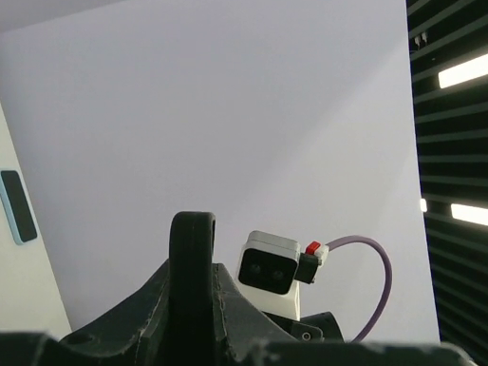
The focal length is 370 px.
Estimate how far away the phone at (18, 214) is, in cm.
73.5
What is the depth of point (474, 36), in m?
2.102
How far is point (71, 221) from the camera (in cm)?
87.5
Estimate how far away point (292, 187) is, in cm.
92.0
